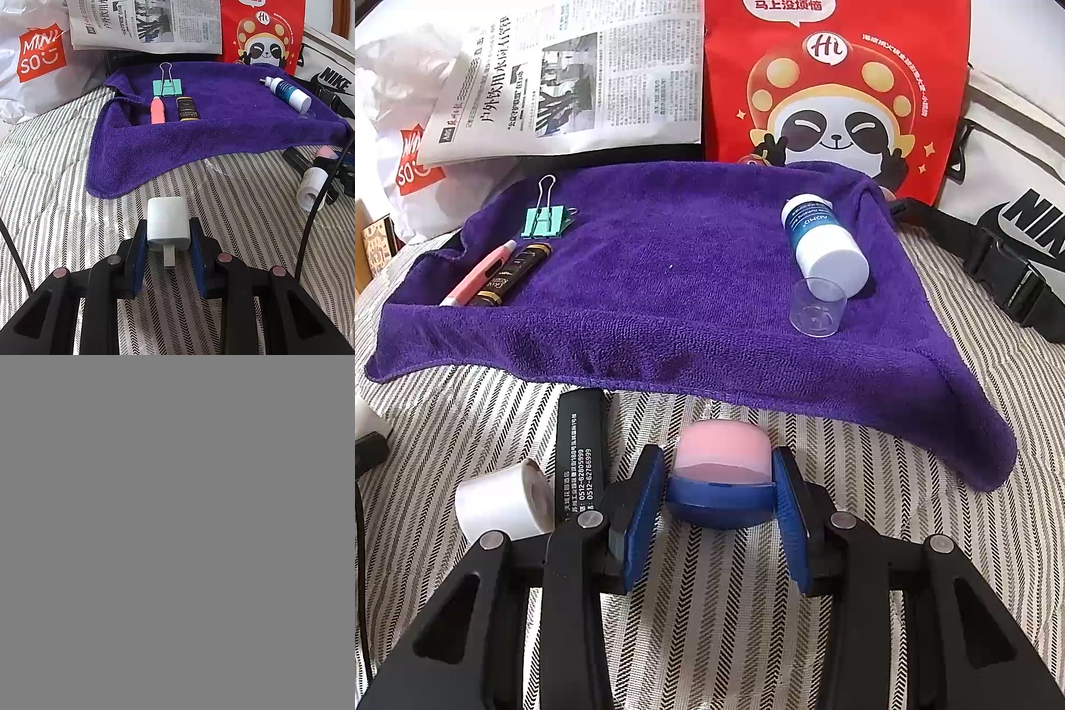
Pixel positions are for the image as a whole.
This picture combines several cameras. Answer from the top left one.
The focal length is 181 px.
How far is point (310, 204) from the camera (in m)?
0.121
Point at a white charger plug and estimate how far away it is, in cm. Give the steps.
Pixel: (168, 223)
Edge pixels: (147, 234), (190, 231)
Apparent size = sqrt((190 - 147)^2 + (234 - 231)^2) = 43 px
True size: about 2.5 cm
Depth = focal length * true size / apparent size = 181 * 2.5 / 43 = 10.5 cm
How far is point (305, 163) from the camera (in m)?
0.149
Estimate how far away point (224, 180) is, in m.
0.152
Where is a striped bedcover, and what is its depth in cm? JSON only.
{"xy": [55, 210], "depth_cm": 13.7}
